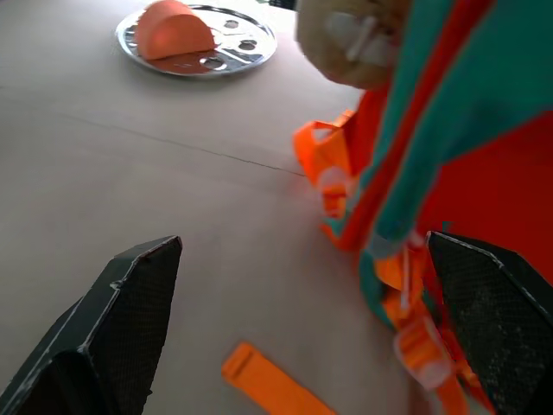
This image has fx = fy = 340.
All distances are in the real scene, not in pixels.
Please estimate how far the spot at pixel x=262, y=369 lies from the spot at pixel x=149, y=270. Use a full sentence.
The distance from the spot at pixel x=262, y=369 to the spot at pixel x=149, y=270 is 16.3 cm.

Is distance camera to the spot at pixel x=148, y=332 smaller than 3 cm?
no

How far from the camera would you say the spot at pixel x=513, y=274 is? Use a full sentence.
In camera coordinates, the spot at pixel x=513, y=274 has a depth of 6.9 cm.

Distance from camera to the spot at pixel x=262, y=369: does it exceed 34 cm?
no

